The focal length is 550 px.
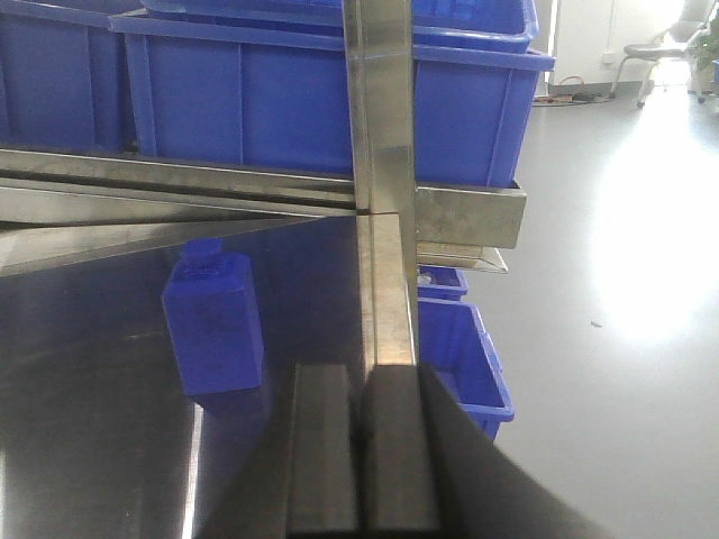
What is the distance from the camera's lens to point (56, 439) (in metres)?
0.31

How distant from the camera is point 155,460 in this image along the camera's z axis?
0.29 meters

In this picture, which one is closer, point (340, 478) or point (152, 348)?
point (340, 478)

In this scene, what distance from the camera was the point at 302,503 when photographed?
7.7cm

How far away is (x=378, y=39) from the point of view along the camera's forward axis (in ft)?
1.74

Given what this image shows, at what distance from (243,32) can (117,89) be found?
0.19 metres

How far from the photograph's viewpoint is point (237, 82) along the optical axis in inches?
24.16

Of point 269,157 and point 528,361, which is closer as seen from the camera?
point 269,157

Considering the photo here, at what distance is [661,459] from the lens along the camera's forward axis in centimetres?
118.9

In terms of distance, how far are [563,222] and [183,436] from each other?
2.29 meters

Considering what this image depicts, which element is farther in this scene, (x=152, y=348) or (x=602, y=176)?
(x=602, y=176)

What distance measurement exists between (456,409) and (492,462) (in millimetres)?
18

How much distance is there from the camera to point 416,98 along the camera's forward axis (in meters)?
0.61

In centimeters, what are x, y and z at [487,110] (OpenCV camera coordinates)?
(14.4, -16.0, 63.6)

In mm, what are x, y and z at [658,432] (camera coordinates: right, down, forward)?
(666, 407, 1258)

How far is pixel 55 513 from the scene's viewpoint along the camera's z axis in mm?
262

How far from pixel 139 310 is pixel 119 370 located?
7.9 cm

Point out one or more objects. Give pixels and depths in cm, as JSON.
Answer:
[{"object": "wide cap", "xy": [203, 250], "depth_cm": 32.7}, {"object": "blue bin", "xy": [463, 366], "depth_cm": 123.2}]
